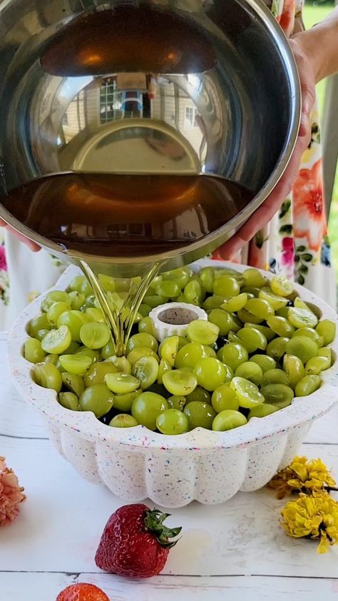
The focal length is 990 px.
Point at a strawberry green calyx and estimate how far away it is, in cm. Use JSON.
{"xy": [160, 527], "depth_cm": 61.1}
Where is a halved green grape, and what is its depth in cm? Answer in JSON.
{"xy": [148, 409], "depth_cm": 63.4}
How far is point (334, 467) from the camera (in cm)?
71.3
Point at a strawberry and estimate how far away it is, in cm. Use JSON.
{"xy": [135, 542], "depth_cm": 60.3}
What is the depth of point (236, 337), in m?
0.715
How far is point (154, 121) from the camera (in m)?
0.661
